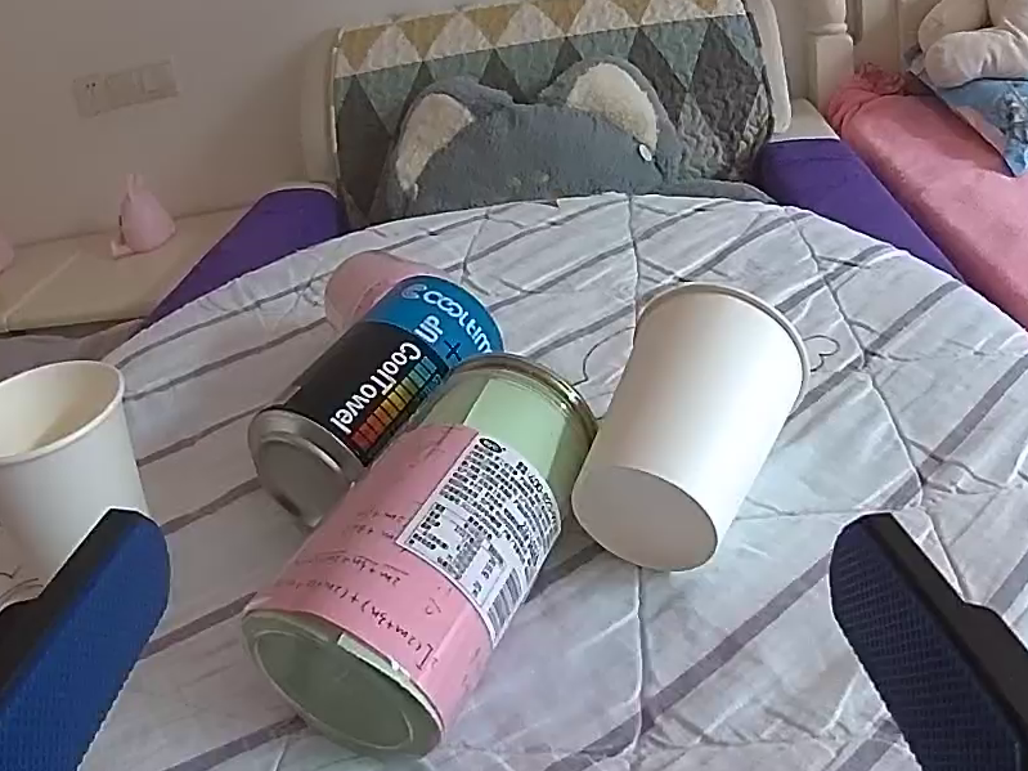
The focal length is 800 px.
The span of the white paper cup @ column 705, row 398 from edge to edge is 0.059 metres.
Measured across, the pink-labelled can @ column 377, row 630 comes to 0.063 metres.
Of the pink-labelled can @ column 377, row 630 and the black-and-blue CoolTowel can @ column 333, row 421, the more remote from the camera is the black-and-blue CoolTowel can.
